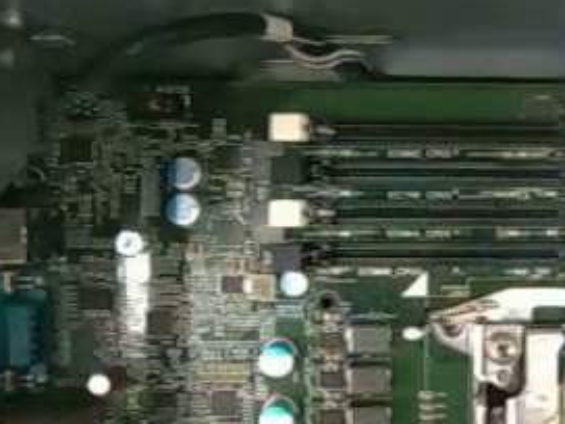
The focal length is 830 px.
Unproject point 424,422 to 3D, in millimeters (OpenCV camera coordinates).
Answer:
(37, 55, 212)

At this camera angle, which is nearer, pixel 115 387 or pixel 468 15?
pixel 468 15

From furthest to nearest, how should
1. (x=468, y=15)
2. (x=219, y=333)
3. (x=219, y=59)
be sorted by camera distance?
(x=219, y=333), (x=219, y=59), (x=468, y=15)

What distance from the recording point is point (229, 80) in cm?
21.6

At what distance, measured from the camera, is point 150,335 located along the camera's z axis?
218 millimetres

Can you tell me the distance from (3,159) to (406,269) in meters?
0.101

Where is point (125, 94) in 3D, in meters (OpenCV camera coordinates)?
(-0.039, -0.030, 0.218)

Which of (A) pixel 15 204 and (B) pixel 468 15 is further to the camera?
(A) pixel 15 204

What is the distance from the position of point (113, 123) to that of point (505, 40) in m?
0.104

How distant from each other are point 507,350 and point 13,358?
12.3cm

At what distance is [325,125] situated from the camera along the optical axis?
0.681ft

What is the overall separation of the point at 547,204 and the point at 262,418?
91 millimetres

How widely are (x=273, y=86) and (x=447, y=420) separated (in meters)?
0.098

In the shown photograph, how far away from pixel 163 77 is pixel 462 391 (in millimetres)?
112

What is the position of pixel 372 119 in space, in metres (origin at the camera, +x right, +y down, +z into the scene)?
(0.023, -0.024, 0.211)

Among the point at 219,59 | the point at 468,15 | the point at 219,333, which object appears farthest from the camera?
the point at 219,333

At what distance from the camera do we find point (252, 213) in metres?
0.211

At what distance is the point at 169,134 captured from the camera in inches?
8.56

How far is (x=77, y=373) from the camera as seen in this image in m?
0.219

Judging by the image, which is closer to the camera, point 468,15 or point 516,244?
point 468,15

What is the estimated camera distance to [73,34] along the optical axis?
16.6 centimetres

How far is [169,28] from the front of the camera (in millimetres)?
155

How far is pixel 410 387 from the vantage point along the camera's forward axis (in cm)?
21.2
